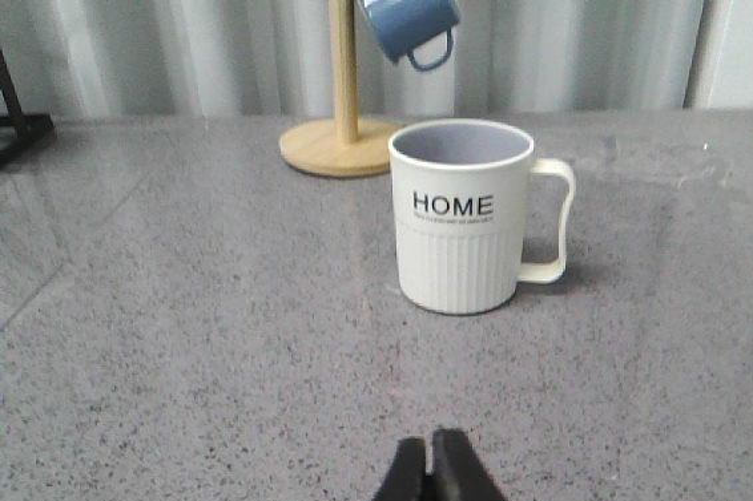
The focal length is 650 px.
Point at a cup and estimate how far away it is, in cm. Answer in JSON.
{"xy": [459, 172], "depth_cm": 35.0}
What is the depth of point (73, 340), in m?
0.38
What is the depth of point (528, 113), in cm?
74.9
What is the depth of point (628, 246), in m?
0.48
